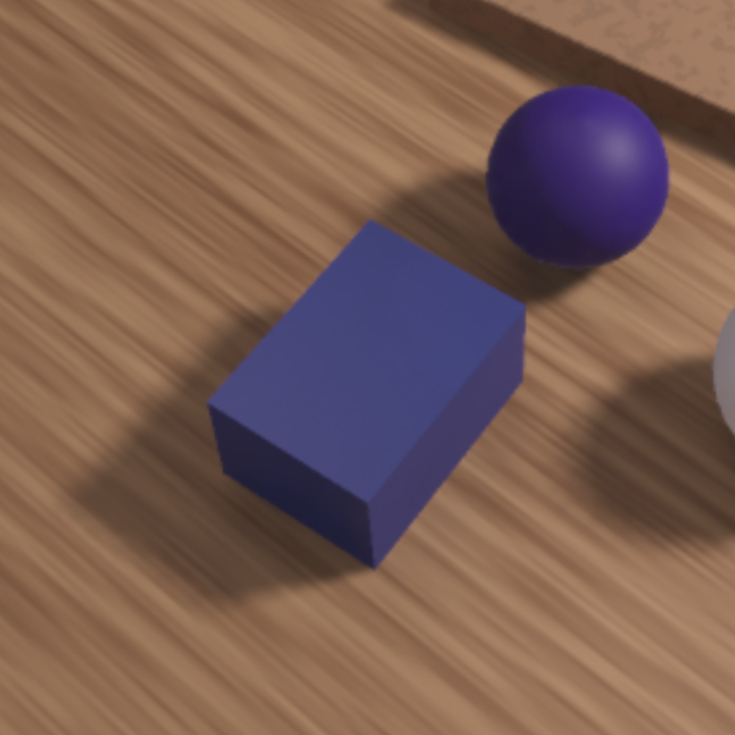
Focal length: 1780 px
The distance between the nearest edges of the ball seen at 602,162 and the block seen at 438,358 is 0.020 meters.
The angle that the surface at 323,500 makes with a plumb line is 0°.
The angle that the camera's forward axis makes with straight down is 33°.
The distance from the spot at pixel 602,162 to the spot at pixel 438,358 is 0.055 meters.
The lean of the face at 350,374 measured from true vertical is 90°.
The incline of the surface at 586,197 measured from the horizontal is 51°.
